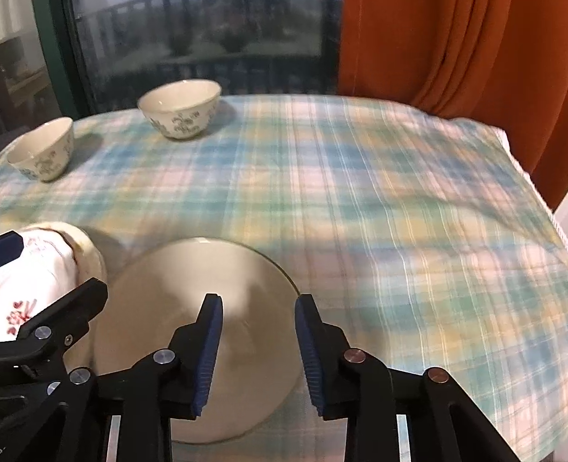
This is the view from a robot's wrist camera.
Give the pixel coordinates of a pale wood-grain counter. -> I don't see a pale wood-grain counter.
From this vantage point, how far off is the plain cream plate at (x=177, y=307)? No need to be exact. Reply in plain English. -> Close to 0.18 m.
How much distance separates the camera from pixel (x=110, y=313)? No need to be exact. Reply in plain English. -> Roughly 0.14 m from the viewpoint.
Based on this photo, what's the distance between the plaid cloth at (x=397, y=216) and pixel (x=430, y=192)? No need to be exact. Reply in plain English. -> ~0.08 m
